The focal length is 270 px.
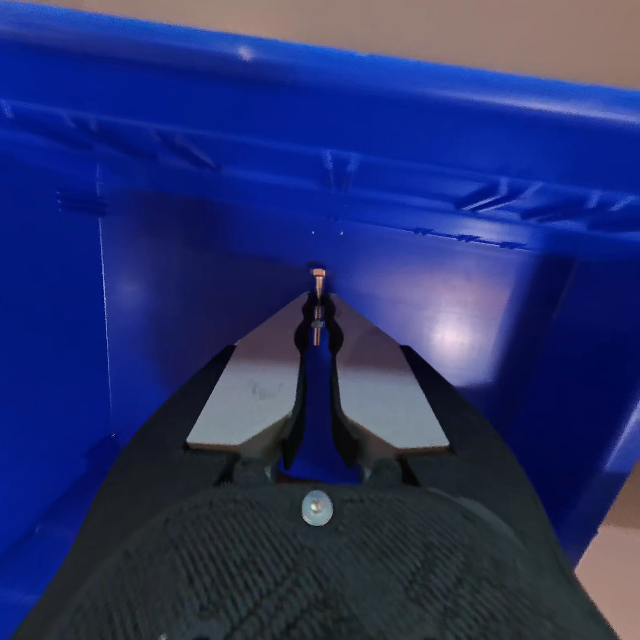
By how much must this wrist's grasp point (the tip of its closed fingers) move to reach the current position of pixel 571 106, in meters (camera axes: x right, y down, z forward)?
(0.042, -0.020, -0.108)

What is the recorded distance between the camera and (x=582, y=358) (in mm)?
134

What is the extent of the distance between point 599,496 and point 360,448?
136mm

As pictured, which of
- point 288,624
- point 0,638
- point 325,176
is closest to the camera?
point 288,624

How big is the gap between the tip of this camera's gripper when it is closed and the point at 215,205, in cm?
7.4

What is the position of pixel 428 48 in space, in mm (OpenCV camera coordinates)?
(51, -127, 125)

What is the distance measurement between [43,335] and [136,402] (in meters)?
0.069

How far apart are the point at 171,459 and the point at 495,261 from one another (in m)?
0.167

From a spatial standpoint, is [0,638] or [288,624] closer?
[288,624]

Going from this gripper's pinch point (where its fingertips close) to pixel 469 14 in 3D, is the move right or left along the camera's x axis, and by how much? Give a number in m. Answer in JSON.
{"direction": "right", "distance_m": 0.068}

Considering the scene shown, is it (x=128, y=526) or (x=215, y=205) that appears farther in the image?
(x=215, y=205)

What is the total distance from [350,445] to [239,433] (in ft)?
0.101

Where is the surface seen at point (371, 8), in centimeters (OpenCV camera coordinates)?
(2.3, -14.3, 12.3)

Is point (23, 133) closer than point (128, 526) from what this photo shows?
No

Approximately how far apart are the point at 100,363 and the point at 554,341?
271 millimetres

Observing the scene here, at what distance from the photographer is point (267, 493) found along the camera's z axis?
0.052 meters

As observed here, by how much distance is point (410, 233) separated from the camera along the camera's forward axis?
14.5cm

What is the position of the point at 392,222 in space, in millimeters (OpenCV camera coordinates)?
(36, -48, 132)

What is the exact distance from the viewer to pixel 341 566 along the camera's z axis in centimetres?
4.3

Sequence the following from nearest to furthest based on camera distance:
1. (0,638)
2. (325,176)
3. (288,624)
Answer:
(288,624) < (325,176) < (0,638)

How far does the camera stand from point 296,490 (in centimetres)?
5.2

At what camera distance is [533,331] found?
154 millimetres

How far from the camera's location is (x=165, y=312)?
16.4cm

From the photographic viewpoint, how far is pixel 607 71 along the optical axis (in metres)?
0.124

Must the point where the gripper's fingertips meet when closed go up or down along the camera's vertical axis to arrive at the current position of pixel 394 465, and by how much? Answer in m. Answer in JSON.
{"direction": "down", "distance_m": 0.047}

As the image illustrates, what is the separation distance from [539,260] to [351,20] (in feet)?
0.492

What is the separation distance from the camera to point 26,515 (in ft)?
0.465
